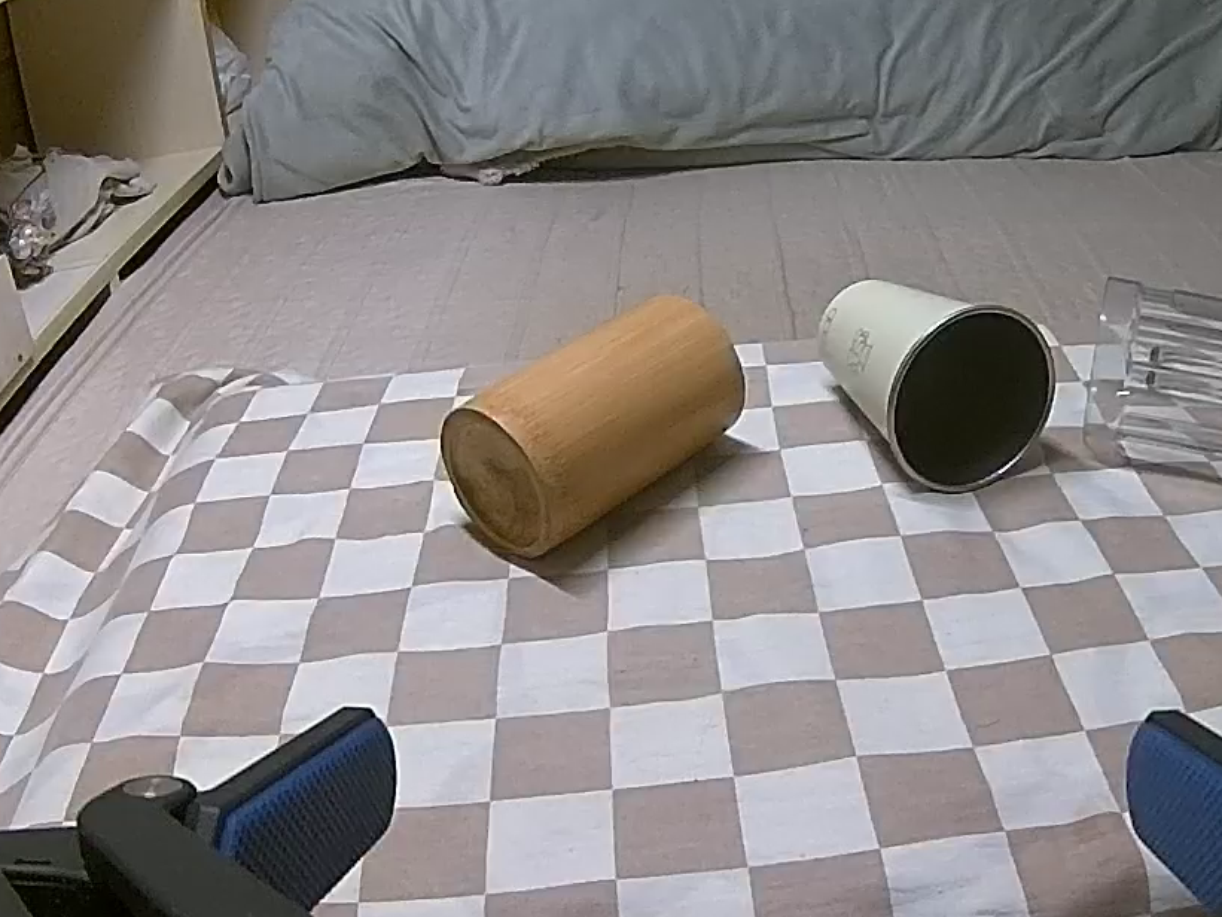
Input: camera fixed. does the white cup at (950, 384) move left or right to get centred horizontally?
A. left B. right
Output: A.
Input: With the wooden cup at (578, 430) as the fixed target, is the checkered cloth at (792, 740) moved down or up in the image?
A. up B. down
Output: A.
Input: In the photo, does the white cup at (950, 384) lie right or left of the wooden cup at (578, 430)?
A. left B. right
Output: B.
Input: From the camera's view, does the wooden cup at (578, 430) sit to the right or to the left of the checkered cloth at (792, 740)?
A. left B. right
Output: A.
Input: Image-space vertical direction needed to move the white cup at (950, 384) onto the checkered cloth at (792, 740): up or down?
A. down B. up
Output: A.
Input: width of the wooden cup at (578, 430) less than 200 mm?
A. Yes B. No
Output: A.
